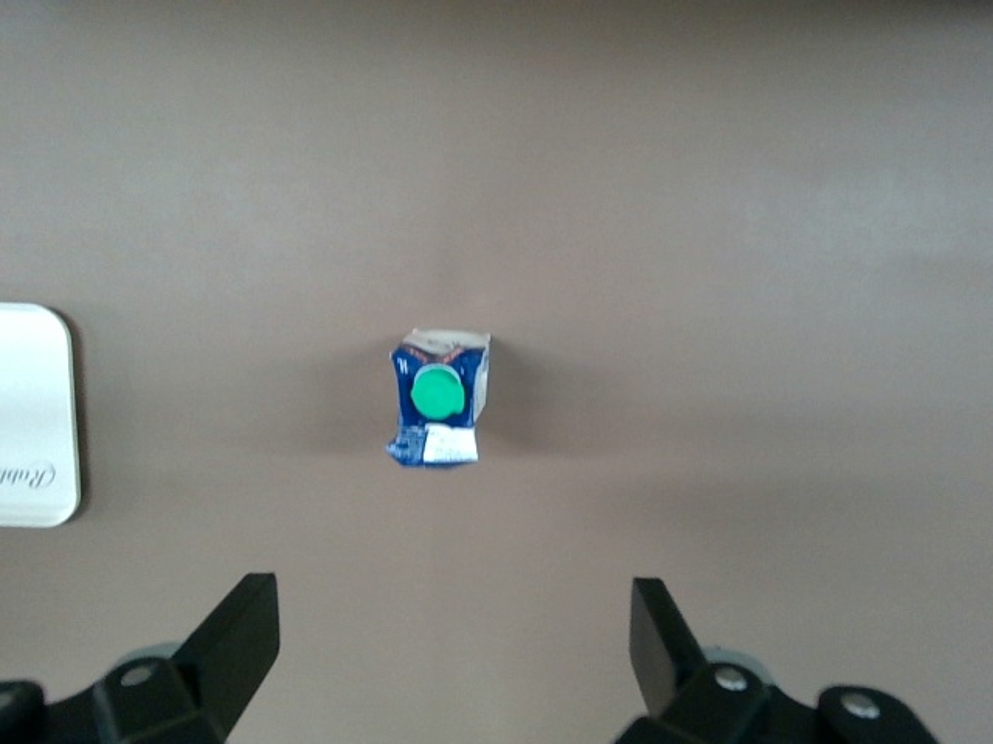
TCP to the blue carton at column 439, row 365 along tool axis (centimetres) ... 23.2
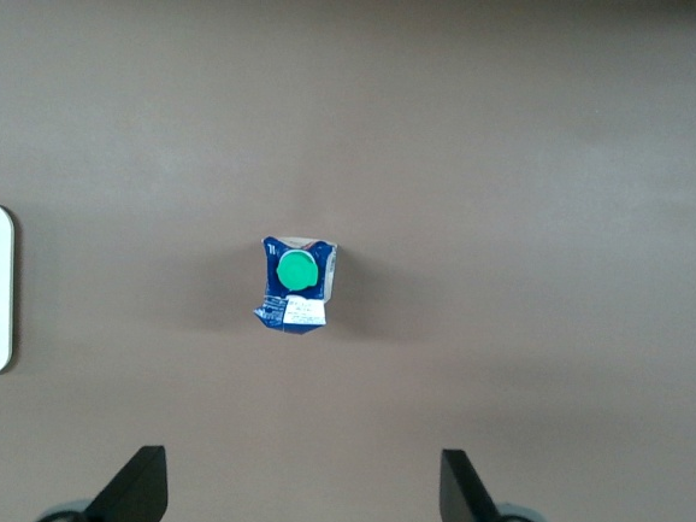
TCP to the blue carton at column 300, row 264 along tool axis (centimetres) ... 22.9
